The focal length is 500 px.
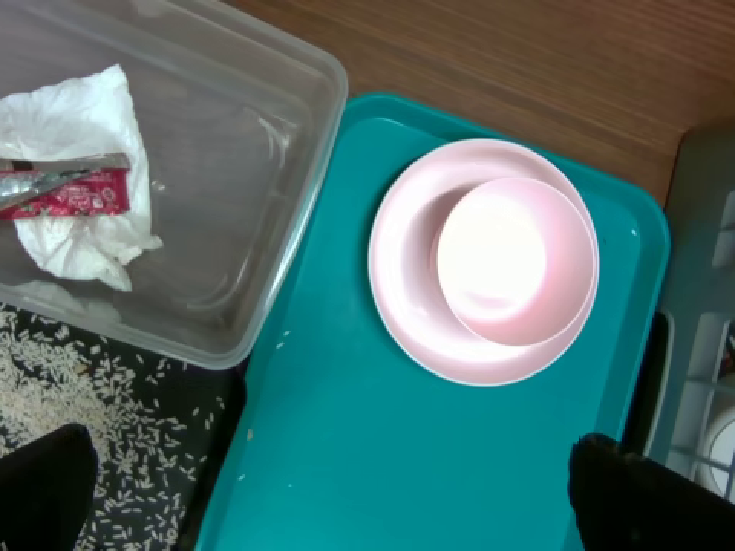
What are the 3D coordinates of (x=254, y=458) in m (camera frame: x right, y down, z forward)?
(-0.083, 0.135, 0.360)

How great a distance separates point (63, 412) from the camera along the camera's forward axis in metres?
0.330

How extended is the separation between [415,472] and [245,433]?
0.135m

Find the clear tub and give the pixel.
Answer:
(259,230)

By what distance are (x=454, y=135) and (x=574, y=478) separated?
0.331 meters

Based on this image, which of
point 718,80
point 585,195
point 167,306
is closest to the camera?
point 167,306

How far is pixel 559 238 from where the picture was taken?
392 mm

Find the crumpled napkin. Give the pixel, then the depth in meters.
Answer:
(104, 123), 0.319 meters

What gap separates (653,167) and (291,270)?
1.067 ft

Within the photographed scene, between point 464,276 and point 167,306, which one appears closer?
point 167,306

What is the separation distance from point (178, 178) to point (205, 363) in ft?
0.528

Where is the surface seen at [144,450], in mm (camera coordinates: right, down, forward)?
(-159, 125, 343)

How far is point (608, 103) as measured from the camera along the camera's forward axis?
17.16 inches

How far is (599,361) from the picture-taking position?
1.393 ft

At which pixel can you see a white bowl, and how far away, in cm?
[516,259], 40.2 cm

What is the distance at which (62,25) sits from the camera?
13.22 inches

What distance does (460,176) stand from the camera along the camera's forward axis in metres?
0.387

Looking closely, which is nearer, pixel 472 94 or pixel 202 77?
pixel 202 77

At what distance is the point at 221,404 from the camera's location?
0.356 meters

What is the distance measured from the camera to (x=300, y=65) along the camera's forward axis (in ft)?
0.921
